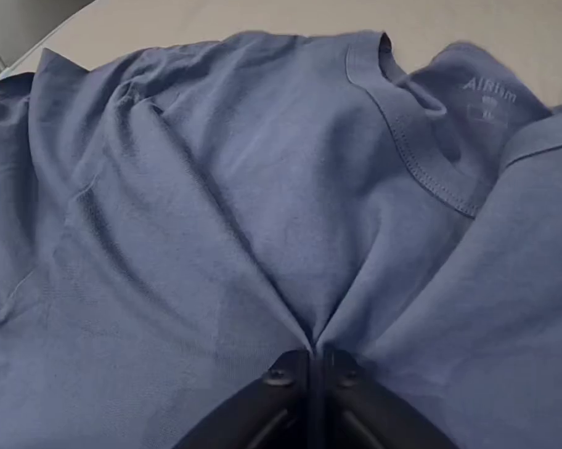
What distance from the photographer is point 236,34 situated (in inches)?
8.19

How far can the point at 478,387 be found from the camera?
0.310 feet

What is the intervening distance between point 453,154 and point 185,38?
0.226 meters

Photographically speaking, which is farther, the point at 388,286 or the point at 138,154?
the point at 138,154

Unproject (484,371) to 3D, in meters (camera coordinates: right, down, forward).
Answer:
(0.066, 0.050, 0.097)

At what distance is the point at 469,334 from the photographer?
0.101m

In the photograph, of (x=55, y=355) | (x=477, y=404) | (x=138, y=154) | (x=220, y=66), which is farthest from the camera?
(x=220, y=66)

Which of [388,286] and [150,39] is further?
[150,39]

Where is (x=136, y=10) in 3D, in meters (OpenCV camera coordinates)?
(-0.169, -0.235, 0.326)

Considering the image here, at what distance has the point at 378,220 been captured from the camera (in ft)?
0.419

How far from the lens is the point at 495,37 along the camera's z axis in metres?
0.191

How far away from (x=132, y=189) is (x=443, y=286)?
13.9cm

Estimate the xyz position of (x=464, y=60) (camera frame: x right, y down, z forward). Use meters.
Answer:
(0.088, -0.079, 0.141)

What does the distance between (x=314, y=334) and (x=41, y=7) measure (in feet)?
6.184

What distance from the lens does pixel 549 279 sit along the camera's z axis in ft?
0.316

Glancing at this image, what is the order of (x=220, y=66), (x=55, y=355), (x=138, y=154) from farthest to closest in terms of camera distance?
(x=220, y=66), (x=138, y=154), (x=55, y=355)

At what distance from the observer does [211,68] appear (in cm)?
20.0

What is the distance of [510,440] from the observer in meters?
0.082

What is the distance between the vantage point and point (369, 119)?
13.8 centimetres

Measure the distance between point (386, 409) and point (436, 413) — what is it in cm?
3.8

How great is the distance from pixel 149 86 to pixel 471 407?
0.229 m

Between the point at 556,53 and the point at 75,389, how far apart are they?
338mm
